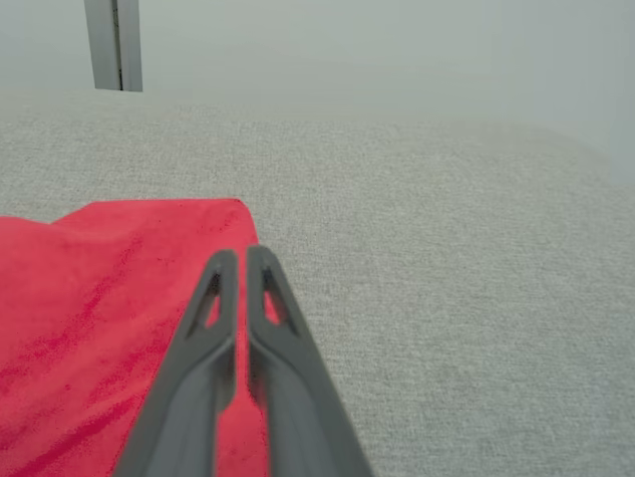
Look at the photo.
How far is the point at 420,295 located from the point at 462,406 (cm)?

Approximately 6.1 centimeters

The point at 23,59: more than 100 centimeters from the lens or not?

No

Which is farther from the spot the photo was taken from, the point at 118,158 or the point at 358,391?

The point at 118,158

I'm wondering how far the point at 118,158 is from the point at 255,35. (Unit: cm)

Approximately 45.2 centimeters

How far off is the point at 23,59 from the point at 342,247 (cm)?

Approximately 65.8 centimeters

